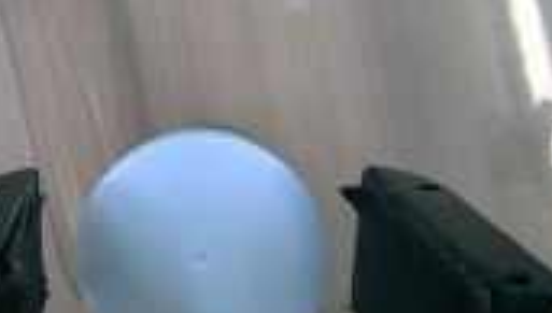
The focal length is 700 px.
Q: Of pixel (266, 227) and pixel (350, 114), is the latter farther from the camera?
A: Yes.
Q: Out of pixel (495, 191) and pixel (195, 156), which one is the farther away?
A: pixel (495, 191)
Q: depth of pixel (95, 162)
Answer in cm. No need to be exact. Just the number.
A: 16
